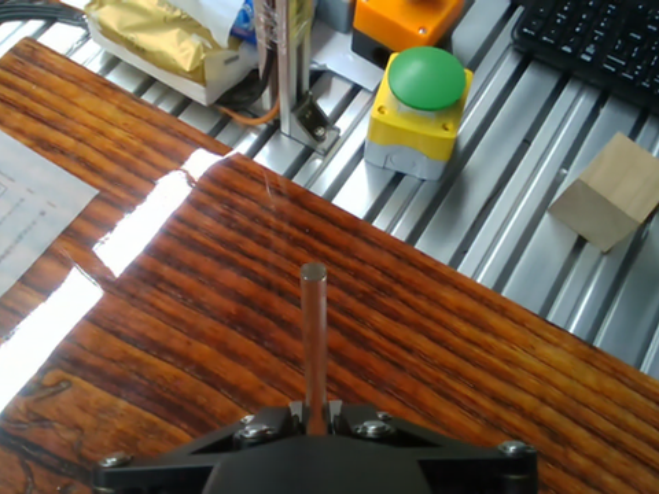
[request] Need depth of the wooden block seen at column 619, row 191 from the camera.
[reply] About 479 mm.
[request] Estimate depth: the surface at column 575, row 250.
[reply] 520 mm or so.
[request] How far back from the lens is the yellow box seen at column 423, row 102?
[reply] 470 mm.
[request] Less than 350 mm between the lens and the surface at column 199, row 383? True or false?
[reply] False.
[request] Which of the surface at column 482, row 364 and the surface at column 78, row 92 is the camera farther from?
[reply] The surface at column 78, row 92 is deeper.
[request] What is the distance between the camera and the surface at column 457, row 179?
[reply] 542 mm or so.
